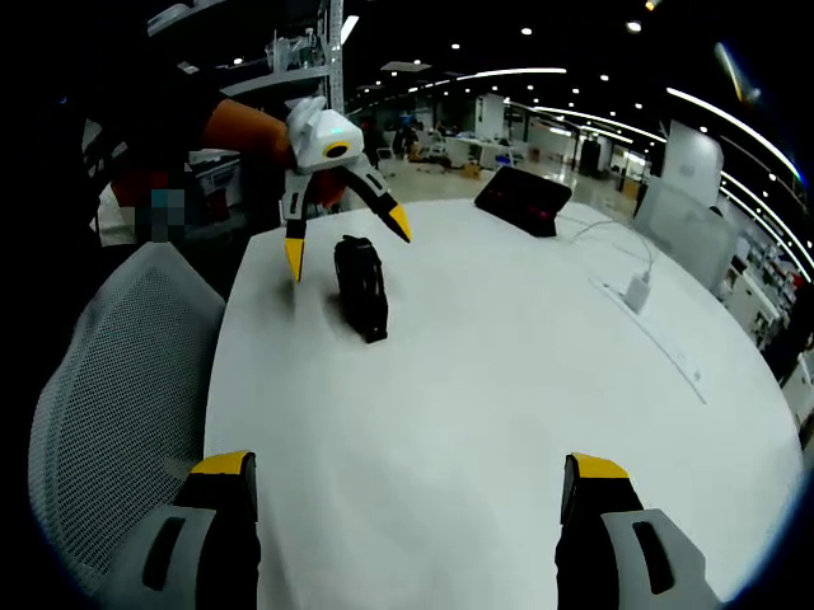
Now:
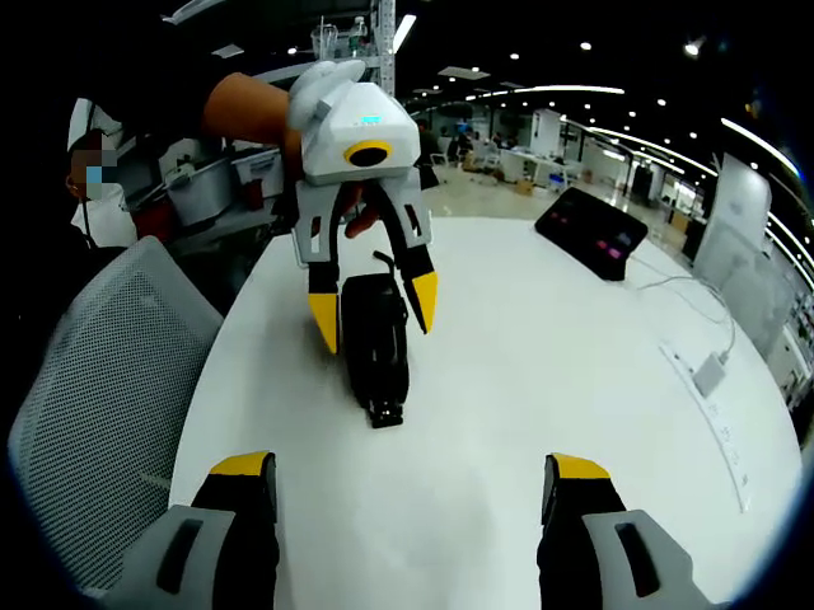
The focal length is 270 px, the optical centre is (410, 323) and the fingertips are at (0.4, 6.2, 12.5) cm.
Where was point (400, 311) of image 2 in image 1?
[377, 257]
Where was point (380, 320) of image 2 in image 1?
[366, 260]
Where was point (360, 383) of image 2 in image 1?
[354, 311]
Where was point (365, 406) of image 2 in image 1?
[358, 328]
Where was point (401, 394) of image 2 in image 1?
[384, 316]
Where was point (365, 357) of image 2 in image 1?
[357, 288]
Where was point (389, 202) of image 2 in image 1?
[355, 175]
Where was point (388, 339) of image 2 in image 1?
[373, 273]
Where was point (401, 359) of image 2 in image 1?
[381, 292]
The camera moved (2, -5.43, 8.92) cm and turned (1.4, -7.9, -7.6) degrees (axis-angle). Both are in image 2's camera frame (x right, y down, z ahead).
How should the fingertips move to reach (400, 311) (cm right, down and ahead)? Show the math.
Same point in image 1: (377, 257)
Lens distortion: small
With the camera's turn undone = (377, 257) rotated by (-1.4, 7.9, 7.6) degrees = (423, 263)
Shift in y = 263 − 311 = -48 px
Pixels from centre = 263 − 323 = -60 px
Depth = (focal length × move down − pixels from centre × move ahead) / shift = (270 × (-5.43) − (-60) × 8.92) / (-48) = (-1466.1 − (-535.2)) / (-48) = -930.9 / (-48) = 19.4 cm
Right of the camera = (x − centre x) × depth / focal length = (400 − 410) × 19.4 / 270 = -0.7 cm
Down from the camera = (y − centre y) × depth / focal length = (311 − 323) × 19.4 / 270 = -0.9 cm
Offset = (right, down, depth) − fingertips = (-0.7, -0.9, 19.4) − (0.4, 6.2, 12.5) = (-1.1, -7.1, 6.9) cm
Between the fingers? no
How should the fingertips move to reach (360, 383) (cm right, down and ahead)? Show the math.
Same point in image 1: (354, 311)
Lens distortion: small
With the camera's turn undone = (354, 311) rotated by (-1.4, 7.9, 7.6) degrees = (394, 313)
Shift in y = 313 − 383 = -70 px
Pixels from centre = 313 − 323 = -10 px
Depth = (focal length × move down − pixels from centre × move ahead) / shift = (270 × (-5.43) − (-10) × 8.92) / (-70) = (-1466.1 − (-89.2)) / (-70) = -1376.9 / (-70) = 19.7 cm
Right of the camera ≈ -3.8 cm
Down from the camera ≈ 4.5 cm
Offset = (right, down, depth) − fingertips = (-3.8, 4.5, 19.7) − (0.4, 6.2, 12.5) = (-4.2, -1.7, 7.2) cm
Between the fingers? no
